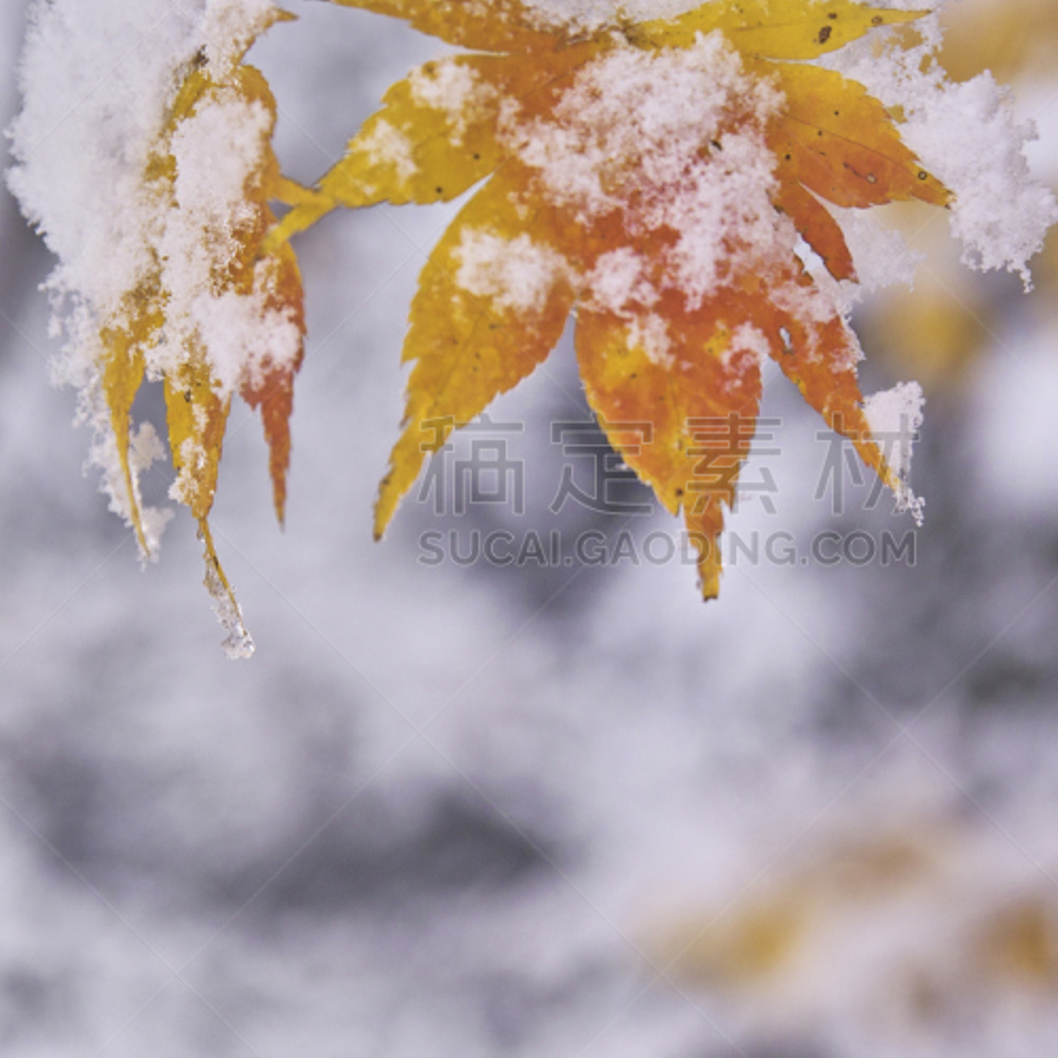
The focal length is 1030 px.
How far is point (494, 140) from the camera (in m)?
0.089
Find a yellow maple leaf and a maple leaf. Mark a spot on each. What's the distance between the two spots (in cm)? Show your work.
Yellow maple leaf: at (629, 223), depth ≈ 9.2 cm
Maple leaf: at (212, 295), depth ≈ 9.5 cm
Offset across the image ≈ 3.9 cm
Depth offset = 9.5 - 9.2 = 0.3 cm
Total distance = √(offset across the image² + depth offset²) = √(3.9² + 0.3²) = 3.9 cm
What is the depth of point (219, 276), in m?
0.095
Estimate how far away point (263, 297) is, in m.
0.094
